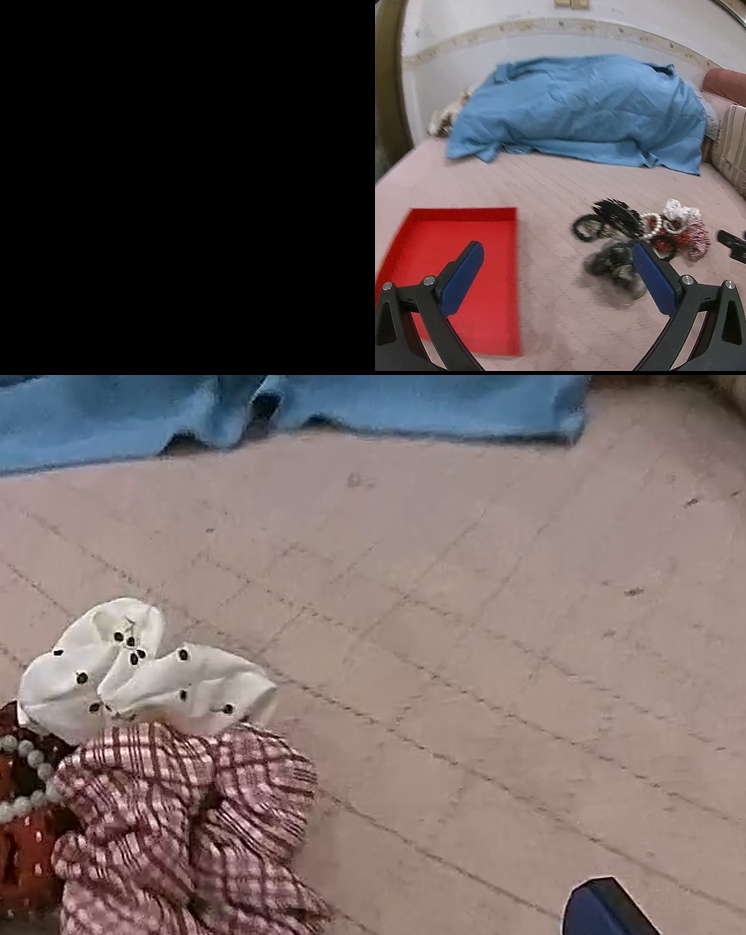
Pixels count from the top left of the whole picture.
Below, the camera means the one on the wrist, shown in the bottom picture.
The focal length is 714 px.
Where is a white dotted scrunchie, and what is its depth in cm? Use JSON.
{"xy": [145, 675], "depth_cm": 19.6}
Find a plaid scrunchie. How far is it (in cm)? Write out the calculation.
Location: (187, 848)
Opposite edges: (55, 873), (296, 852)
Span in the image = √((296 - 55)² + (873 - 852)²) = 242 px
Real span ≈ 6.7 cm
Distance = focal length · real span / span in the image = 714 · 6.7 / 242 = 19.8 cm
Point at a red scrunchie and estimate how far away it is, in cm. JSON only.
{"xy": [5, 857], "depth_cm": 19.0}
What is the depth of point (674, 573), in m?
0.313
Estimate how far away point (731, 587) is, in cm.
30.3
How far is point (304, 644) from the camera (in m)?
0.292
